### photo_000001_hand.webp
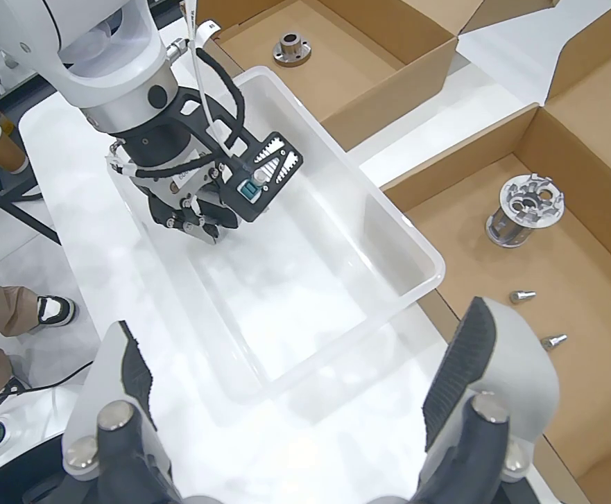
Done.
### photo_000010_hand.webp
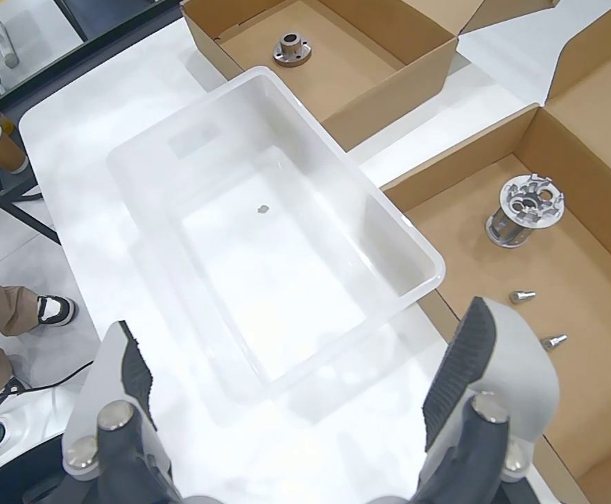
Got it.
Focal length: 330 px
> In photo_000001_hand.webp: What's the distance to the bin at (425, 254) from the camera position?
Somewhere near 26.3 centimeters.
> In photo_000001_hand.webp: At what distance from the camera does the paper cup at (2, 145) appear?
The depth is 72.5 centimeters.
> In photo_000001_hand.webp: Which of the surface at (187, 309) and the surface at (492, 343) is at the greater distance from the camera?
The surface at (187, 309) lies farther out.
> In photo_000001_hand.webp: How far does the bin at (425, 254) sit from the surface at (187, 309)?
Somewhere around 25.7 centimeters.
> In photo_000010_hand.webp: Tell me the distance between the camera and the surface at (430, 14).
42.1 centimeters, roughly.
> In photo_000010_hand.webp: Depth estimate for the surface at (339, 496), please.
I'd estimate 27.7 centimeters.
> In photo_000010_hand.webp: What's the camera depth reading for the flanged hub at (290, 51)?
Estimated at 50.7 centimeters.
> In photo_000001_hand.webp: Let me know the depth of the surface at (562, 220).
Around 35.3 centimeters.
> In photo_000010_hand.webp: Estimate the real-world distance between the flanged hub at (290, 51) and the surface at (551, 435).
Looks like 56.8 centimeters.
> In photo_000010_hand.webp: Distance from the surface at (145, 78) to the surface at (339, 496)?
Approximately 61.9 centimeters.
